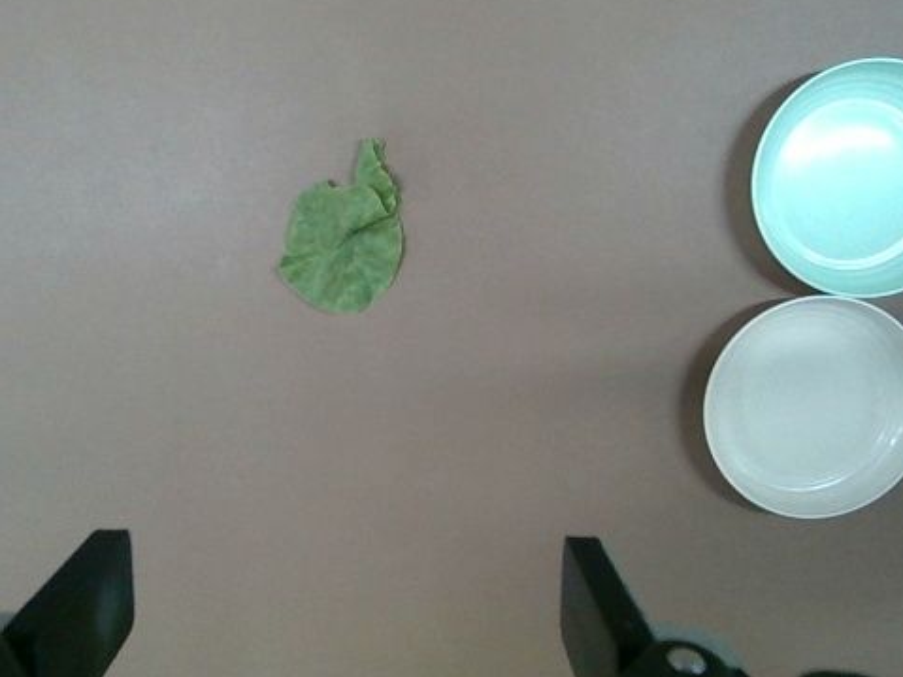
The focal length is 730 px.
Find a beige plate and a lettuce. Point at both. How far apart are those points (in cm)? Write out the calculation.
Beige plate: pixel (820, 408), depth ≈ 64.5 cm
Lettuce: pixel (345, 236), depth ≈ 63.4 cm
Difference in the image plane ≈ 44.7 cm
Depth difference = 64.5 − 63.4 = 1.1 cm
Total distance = √(difference in the image plane² + depth difference²) = √(44.7² + 1.1²) = 44.7 cm
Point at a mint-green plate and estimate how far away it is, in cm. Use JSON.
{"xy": [873, 176], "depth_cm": 62.3}
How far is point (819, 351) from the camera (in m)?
0.64
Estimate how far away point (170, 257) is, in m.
0.64
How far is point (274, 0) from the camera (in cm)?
61.8
